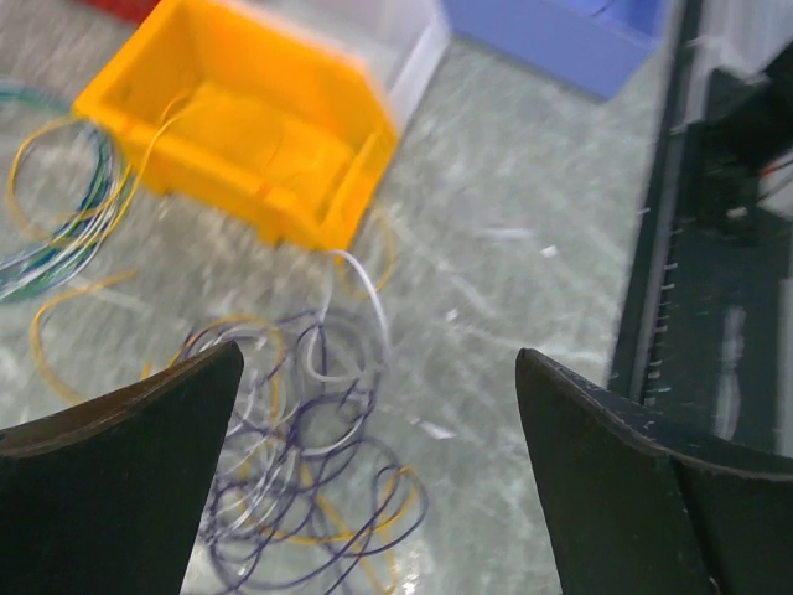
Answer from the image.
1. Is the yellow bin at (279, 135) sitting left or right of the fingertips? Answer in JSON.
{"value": "left"}
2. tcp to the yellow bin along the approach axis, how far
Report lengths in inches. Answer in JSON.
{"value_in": 10.5}
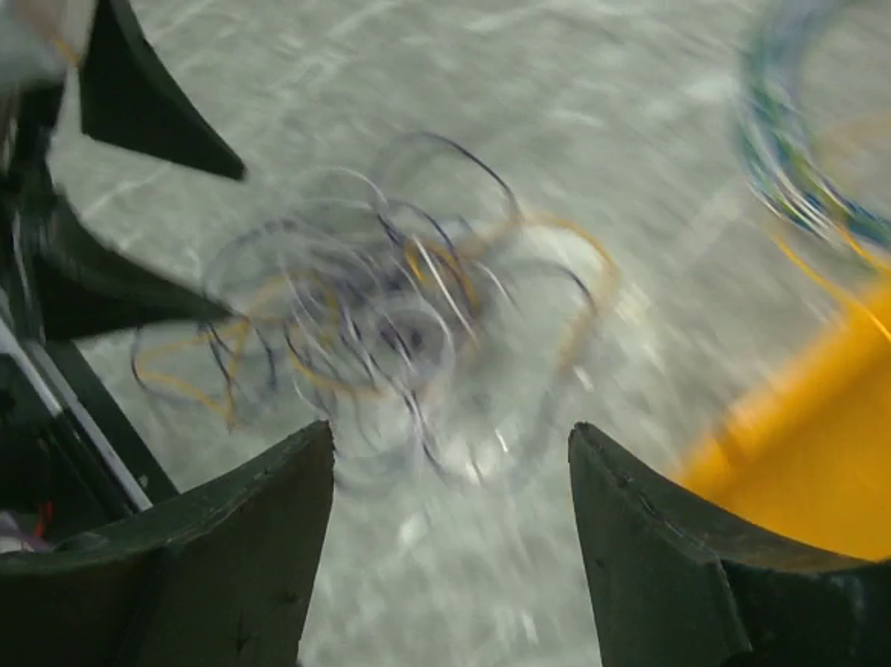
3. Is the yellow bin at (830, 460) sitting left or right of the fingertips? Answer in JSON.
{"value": "right"}
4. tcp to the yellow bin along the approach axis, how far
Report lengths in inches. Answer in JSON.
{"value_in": 2.7}
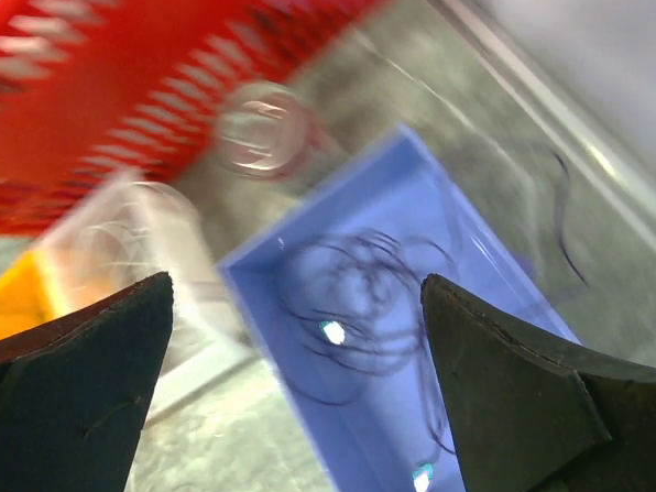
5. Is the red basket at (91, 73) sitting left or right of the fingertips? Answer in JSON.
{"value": "left"}
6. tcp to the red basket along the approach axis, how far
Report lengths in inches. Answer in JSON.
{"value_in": 6.5}
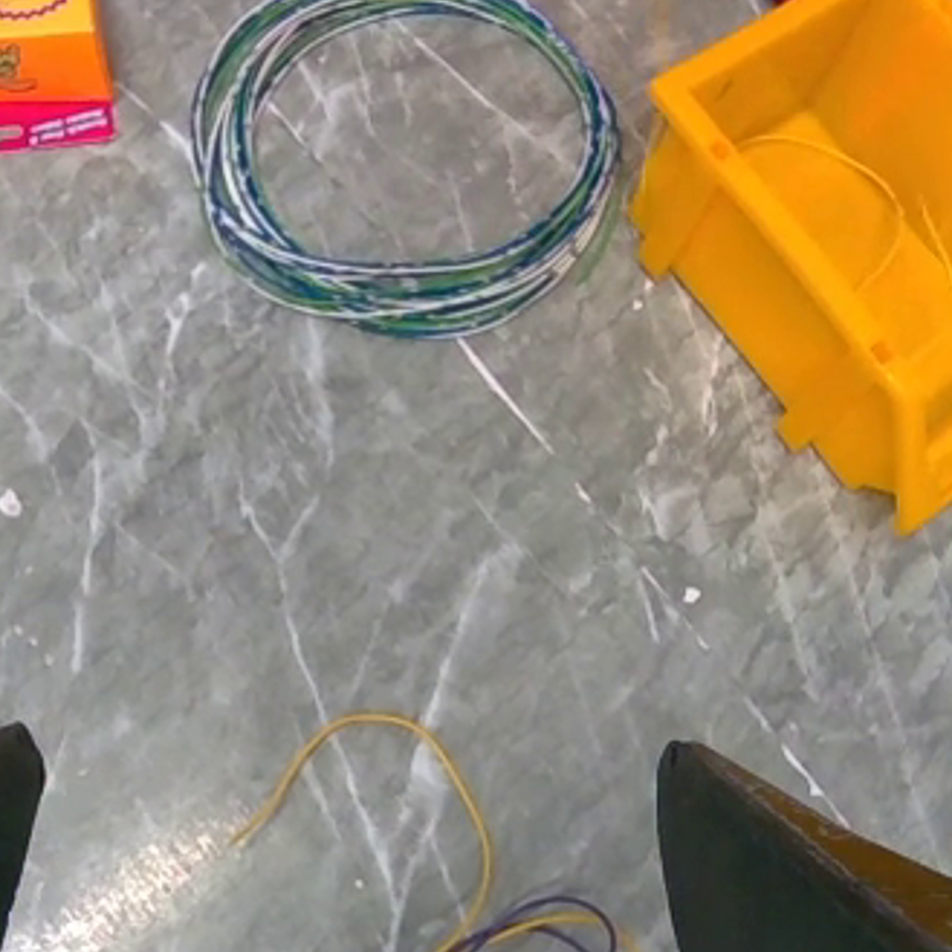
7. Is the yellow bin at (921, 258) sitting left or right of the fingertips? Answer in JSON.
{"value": "right"}
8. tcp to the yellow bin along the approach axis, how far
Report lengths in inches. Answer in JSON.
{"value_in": 13.3}
